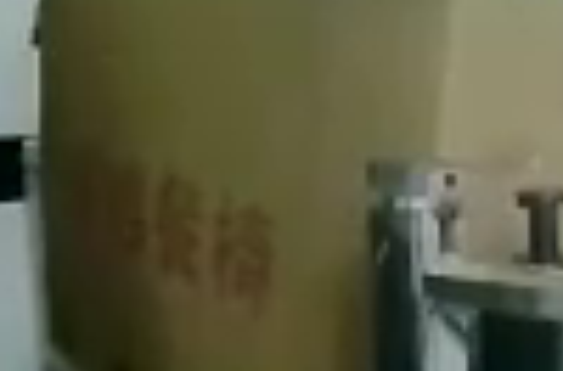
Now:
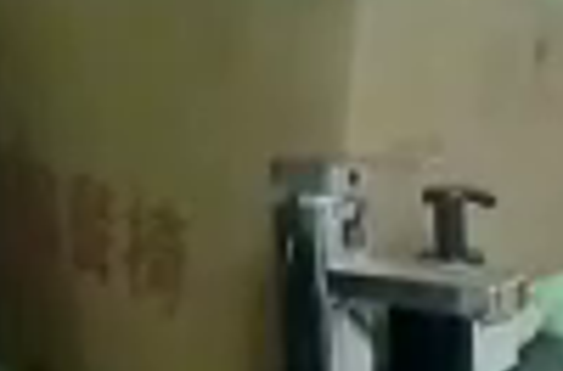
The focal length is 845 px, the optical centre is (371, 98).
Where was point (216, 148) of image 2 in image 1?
[305, 150]
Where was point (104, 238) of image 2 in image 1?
[190, 239]
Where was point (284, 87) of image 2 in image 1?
[375, 88]
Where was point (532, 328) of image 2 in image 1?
out of view
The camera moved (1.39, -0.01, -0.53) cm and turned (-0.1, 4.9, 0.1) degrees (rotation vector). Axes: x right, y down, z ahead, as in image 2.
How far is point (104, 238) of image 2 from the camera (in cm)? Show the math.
Match in image 1: (190, 239)
Lens distortion: too large to triangulate
Depth by eye ≈ 70.2 cm
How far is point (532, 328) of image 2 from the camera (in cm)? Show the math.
Match in image 1: out of view, so can't triangulate
Depth by eye ≈ 64.0 cm
